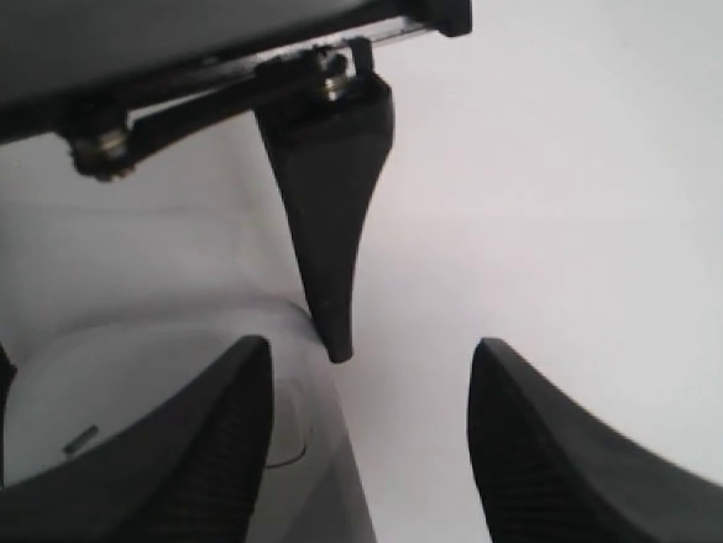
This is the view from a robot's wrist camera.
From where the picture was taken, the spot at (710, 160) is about 8.8in away.
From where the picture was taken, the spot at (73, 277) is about 6.8in away.
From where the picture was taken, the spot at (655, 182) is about 8.5in away.
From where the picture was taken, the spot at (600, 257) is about 7.9in away.
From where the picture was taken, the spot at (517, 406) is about 3.6in away.
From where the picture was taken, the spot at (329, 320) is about 5.6in away.
